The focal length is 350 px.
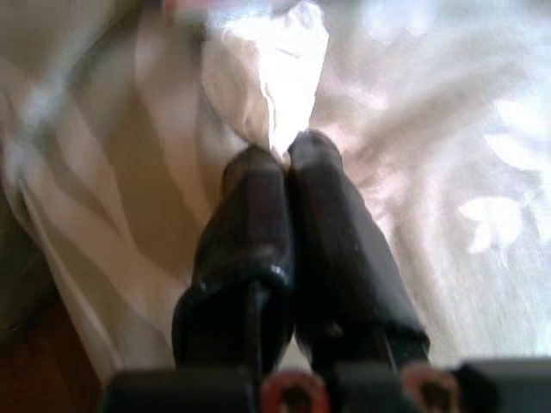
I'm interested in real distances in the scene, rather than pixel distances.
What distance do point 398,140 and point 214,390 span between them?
0.277 ft

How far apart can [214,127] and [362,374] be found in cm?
7.4

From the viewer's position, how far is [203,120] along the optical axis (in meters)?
0.101

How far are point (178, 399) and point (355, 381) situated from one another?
2.8cm

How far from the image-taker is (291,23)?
9.7cm

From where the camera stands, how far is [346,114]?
10.7 cm

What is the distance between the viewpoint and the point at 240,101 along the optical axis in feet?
0.288

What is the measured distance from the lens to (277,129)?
8.2 cm

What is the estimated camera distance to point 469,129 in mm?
103

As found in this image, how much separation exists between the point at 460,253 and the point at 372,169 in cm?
3.3

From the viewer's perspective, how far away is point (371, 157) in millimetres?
104

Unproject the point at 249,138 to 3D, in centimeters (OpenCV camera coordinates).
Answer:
(-0.6, -1.6, 8.6)

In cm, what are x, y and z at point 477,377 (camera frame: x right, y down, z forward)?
(3.2, 2.8, 5.4)

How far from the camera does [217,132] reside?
10.0 centimetres

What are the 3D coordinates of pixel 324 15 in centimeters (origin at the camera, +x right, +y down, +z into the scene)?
(1.6, -5.8, 10.6)

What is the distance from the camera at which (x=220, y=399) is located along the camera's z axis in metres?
0.050
